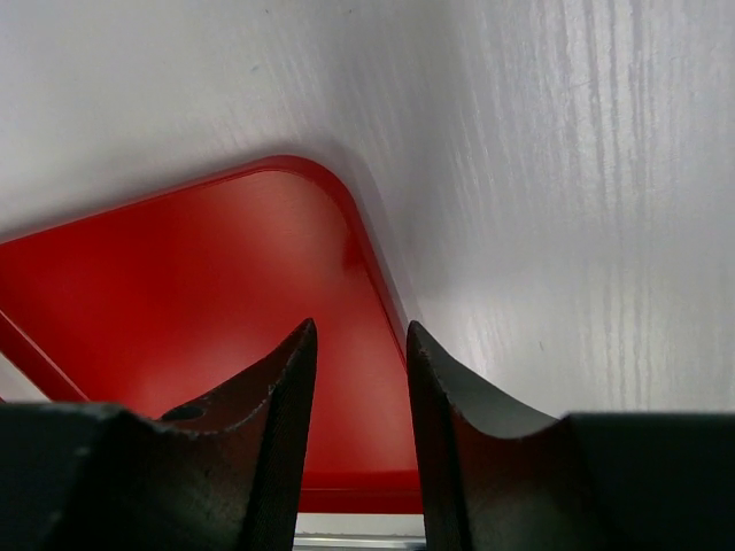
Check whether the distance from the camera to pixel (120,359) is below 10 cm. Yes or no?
No

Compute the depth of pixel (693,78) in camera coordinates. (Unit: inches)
4.3 in

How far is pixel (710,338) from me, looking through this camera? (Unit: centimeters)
15.0 cm

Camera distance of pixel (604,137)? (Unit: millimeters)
121 mm

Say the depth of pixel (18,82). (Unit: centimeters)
14.2 cm

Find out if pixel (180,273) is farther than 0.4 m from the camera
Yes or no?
No

